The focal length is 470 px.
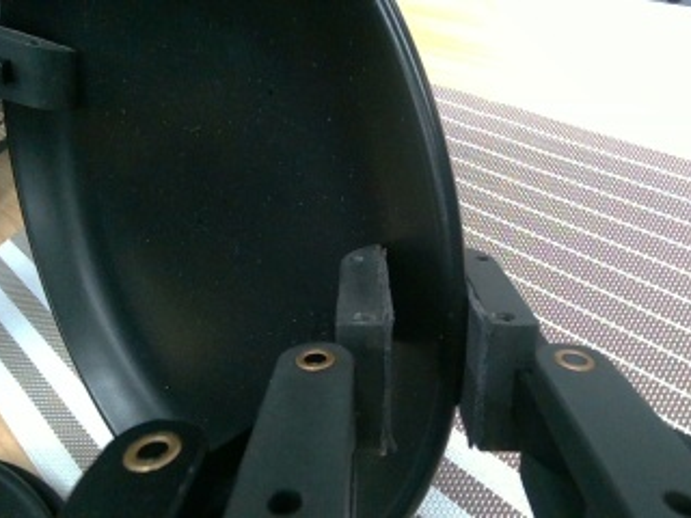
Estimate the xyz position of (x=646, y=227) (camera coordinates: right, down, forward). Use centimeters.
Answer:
(13.9, -1.4, 20.8)

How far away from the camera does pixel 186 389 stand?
0.604ft

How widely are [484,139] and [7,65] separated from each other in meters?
0.219

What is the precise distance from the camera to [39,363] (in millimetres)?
261

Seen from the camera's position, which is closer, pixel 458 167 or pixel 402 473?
pixel 402 473

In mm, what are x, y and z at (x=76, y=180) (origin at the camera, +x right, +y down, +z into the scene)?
(-117, -34, 211)

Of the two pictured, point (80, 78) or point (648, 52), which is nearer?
point (80, 78)

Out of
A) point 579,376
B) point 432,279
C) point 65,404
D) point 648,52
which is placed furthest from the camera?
point 648,52

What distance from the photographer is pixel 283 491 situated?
48 millimetres

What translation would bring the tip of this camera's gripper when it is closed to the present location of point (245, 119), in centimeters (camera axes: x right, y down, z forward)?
(-4.5, -4.7, 2.8)

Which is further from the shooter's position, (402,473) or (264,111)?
(264,111)

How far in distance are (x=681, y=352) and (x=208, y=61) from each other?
0.201 metres

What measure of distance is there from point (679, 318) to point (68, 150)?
26.5cm

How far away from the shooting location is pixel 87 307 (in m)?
0.216

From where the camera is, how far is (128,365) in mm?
203

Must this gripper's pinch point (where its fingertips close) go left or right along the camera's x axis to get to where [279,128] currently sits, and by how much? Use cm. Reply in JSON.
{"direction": "left", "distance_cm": 3.3}

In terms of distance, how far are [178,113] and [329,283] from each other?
3.50 inches

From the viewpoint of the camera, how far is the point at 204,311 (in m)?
0.180

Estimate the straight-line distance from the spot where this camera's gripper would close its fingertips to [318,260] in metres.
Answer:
0.028

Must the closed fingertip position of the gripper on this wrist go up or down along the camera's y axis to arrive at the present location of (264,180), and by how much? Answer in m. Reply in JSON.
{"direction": "up", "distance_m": 0.030}

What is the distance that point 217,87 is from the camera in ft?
0.477

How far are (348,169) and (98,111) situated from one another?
136mm

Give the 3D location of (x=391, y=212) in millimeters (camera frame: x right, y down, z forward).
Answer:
(9, -9, 93)

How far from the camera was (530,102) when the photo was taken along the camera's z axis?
26.9cm

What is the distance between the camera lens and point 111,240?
0.688ft

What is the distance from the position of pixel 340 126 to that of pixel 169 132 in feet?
0.318

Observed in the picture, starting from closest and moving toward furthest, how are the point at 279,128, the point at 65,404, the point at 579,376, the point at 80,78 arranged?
the point at 579,376 < the point at 279,128 < the point at 80,78 < the point at 65,404
